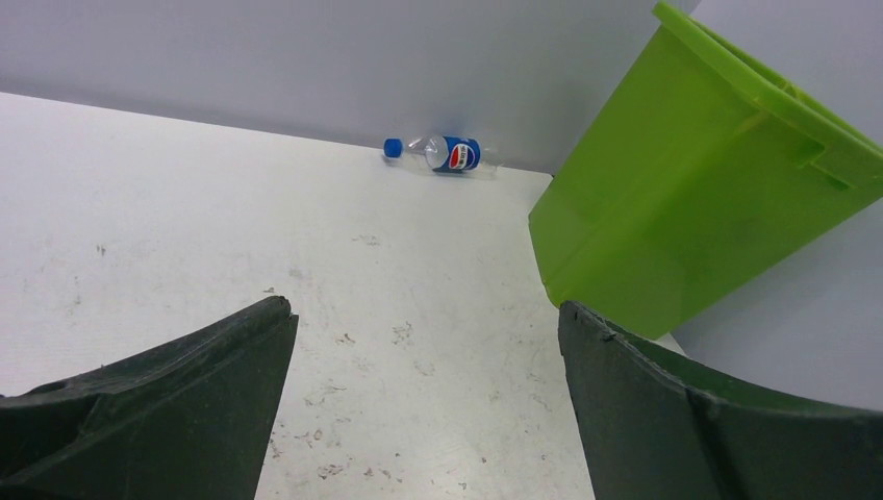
(1) Tell me the width of the bottle at (433,153) in the real world. Use cm.
Solution: 6.0 cm
(2) camera to the bottle at (433,153) distance pls
Use cm.
Solution: 74.9 cm
(3) How far is the bin at (715,171) located from the bottle at (433,153) in cm?
Solution: 41.4 cm
(4) distance camera the bin at (715,171)
Use cm.
Solution: 48.7 cm
